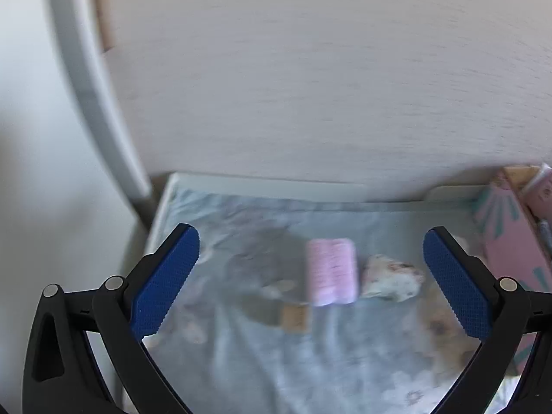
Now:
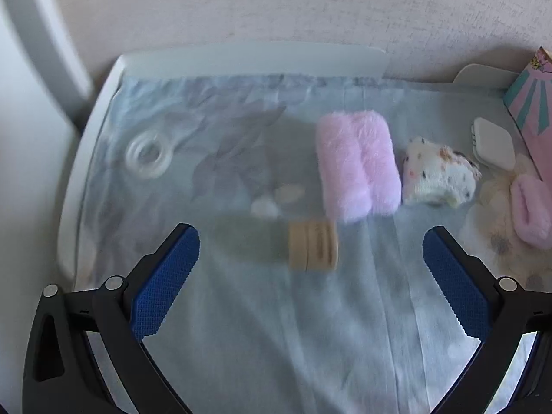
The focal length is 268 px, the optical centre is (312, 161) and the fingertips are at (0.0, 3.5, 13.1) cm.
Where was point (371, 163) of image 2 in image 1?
[337, 273]
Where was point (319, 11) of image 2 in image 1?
[315, 162]
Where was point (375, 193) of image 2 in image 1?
[338, 291]
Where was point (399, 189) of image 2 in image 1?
[354, 290]
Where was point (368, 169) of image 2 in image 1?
[335, 277]
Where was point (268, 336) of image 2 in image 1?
[263, 366]
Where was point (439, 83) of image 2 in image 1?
[412, 202]
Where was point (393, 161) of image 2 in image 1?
[351, 273]
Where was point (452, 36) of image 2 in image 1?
[420, 170]
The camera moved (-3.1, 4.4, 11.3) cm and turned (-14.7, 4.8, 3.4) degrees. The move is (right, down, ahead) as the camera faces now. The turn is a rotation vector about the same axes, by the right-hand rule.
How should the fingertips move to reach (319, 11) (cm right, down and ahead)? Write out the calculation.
In image 1: (315, 162)
Lens distortion: too large to triangulate
Depth by eye ≈ 21.3 cm
Right of the camera ≈ 0.7 cm
Down from the camera ≈ -13.5 cm
Offset = (right, down, depth) - fingertips = (0.7, -13.5, 21.3) - (0.0, 3.5, 13.1) = (0.7, -17.0, 8.2) cm
If I closed now, would that point be between the fingertips? no
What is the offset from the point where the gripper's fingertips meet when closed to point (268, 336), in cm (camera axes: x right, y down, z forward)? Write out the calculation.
In image 1: (263, 366)
Lens distortion: too large to triangulate
Depth by eye ≈ 13.7 cm
Right of the camera ≈ -2.7 cm
Down from the camera ≈ 10.7 cm
Offset = (right, down, depth) - fingertips = (-2.7, 10.7, 13.7) - (0.0, 3.5, 13.1) = (-2.7, 7.2, 0.6) cm
If I closed now, would that point be between the fingertips? no
